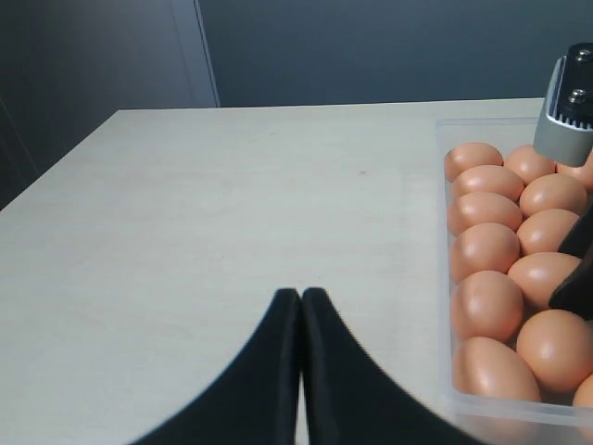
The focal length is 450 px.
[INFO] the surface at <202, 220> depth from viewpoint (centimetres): 47.3
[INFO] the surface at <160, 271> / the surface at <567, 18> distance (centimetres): 91.8
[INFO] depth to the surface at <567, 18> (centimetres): 89.9
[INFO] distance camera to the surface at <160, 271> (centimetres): 41.1
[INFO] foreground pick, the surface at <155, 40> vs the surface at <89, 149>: surface at <89, 149>
